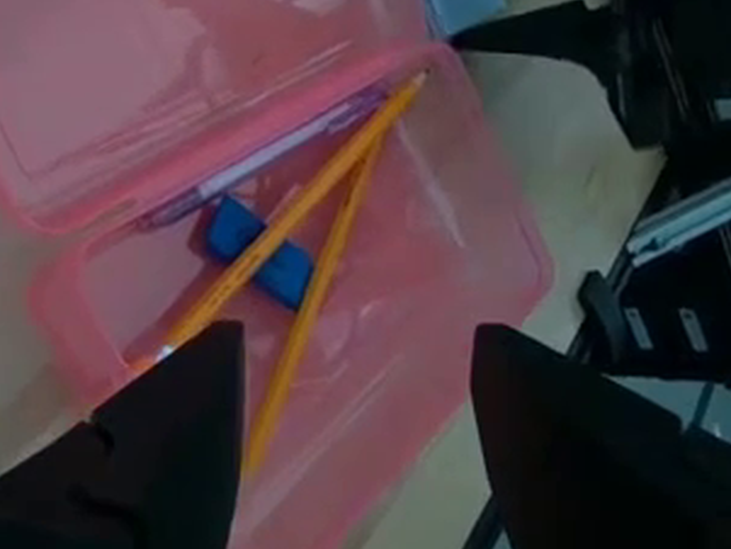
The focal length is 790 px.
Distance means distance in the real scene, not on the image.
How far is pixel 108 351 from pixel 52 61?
0.305 feet

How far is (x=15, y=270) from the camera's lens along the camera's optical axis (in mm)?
226

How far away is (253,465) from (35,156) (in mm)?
134

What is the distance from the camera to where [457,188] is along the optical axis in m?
0.38

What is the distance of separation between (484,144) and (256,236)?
12.7 centimetres

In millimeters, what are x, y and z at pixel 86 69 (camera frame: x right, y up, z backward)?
(-91, 67, -245)

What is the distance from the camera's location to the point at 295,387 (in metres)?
0.31

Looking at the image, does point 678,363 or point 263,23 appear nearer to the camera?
point 263,23

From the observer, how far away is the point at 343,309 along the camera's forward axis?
33.4 centimetres

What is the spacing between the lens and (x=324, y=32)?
13.03 inches

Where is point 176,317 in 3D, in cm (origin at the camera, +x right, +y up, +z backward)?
(-6.6, -1.5, -27.0)

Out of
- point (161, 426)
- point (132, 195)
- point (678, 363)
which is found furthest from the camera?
point (678, 363)

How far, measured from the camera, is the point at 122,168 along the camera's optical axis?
0.26 m

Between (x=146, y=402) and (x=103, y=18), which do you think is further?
(x=103, y=18)

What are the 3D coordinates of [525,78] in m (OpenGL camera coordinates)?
(0.093, 0.115, -0.464)

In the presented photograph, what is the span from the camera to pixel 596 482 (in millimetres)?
75

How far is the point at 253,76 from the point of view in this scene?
30.0 centimetres

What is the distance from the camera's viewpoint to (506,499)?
96 millimetres

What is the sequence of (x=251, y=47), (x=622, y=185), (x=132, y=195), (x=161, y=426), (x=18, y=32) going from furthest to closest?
(x=622, y=185)
(x=251, y=47)
(x=132, y=195)
(x=18, y=32)
(x=161, y=426)

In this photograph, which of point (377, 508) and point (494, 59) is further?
point (494, 59)

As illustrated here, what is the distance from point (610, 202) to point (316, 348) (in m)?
0.30

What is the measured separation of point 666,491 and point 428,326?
0.31m
